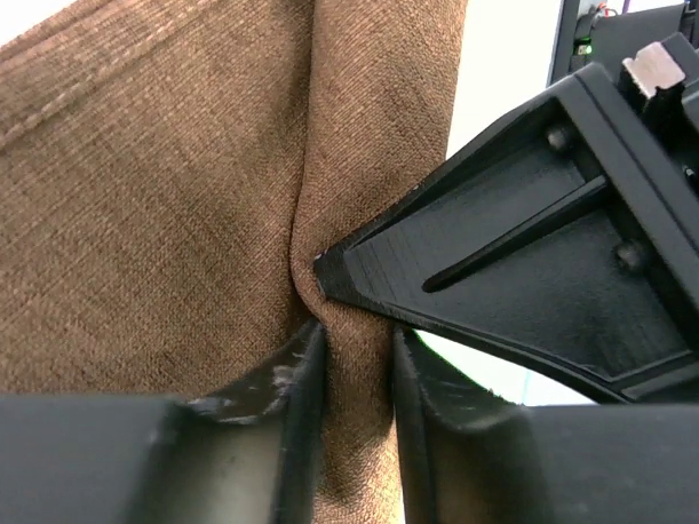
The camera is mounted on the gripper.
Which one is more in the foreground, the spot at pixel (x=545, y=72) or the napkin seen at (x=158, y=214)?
the napkin seen at (x=158, y=214)
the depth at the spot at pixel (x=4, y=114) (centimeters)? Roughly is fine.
8cm
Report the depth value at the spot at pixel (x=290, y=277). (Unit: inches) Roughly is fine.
5in
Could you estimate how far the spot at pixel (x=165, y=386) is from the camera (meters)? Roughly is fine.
0.11m
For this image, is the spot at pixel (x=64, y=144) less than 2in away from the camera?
no
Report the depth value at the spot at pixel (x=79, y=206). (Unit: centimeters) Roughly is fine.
9cm
